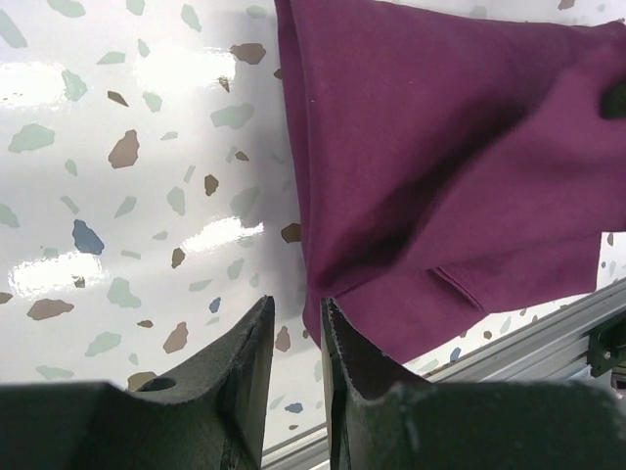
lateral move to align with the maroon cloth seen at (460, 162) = 3.4 in to the right.
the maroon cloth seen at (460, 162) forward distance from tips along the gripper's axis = 3.6 in.
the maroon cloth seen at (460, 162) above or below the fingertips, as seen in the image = Above.
